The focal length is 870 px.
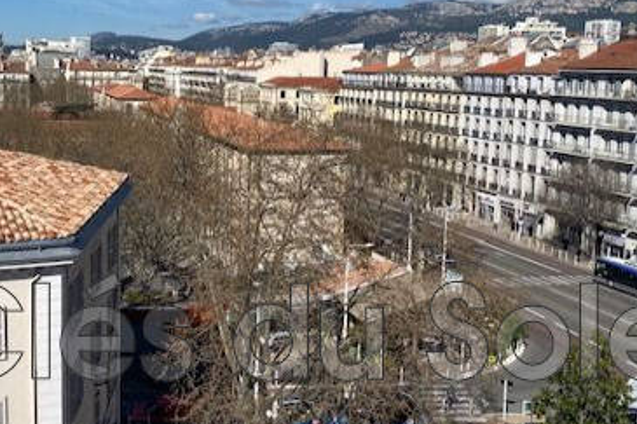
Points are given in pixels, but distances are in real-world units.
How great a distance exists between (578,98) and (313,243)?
145 ft

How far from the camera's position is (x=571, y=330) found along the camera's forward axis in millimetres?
43308

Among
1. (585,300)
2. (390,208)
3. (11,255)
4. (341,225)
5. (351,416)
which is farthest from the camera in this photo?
(390,208)

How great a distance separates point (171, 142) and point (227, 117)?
4660 mm

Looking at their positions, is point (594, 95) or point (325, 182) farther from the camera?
point (594, 95)

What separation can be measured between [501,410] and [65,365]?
1914cm

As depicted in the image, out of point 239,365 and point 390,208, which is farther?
point 390,208

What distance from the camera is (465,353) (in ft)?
108

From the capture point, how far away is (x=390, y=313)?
27.1 m

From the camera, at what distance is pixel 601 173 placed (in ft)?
206

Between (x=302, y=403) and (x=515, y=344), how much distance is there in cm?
1540

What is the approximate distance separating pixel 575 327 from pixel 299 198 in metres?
21.6

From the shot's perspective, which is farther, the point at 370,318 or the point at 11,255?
the point at 370,318

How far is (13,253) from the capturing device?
17430 millimetres

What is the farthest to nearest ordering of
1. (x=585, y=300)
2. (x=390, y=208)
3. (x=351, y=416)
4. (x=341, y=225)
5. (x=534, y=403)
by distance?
(x=390, y=208) > (x=585, y=300) > (x=341, y=225) > (x=534, y=403) > (x=351, y=416)

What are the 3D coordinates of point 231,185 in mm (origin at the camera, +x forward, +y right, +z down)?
(40653, -4104, -1228)

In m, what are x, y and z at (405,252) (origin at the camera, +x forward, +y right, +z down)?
(55.75, 5.42, 2.51)

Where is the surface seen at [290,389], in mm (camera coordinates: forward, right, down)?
(25110, -820, 5083)

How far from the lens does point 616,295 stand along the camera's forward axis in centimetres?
5219

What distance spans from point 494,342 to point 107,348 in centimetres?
1666

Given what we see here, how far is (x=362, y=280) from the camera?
104ft

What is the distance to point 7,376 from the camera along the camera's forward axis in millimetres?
17953

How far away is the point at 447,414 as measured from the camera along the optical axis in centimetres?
2921
